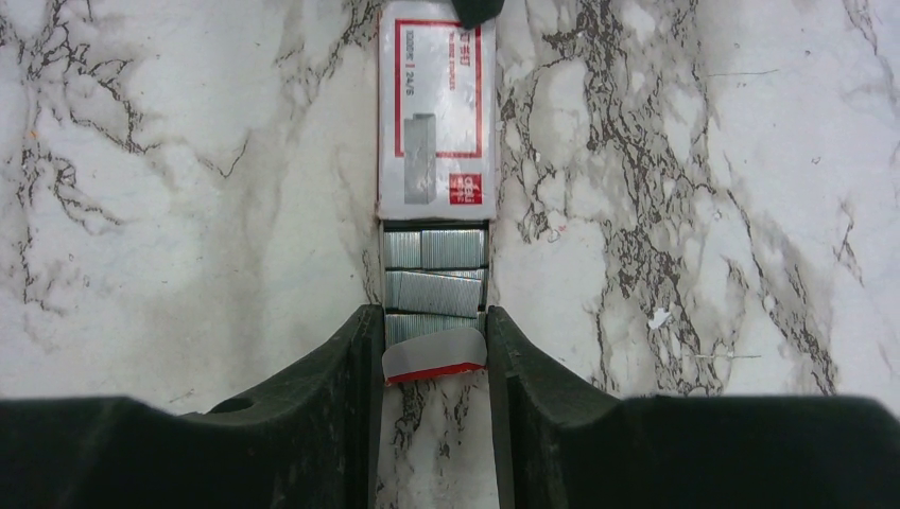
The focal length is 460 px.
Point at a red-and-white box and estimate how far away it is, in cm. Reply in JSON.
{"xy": [435, 57], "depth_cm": 14.1}
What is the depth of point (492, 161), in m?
0.144
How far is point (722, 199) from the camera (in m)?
0.175
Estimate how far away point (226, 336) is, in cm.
14.7
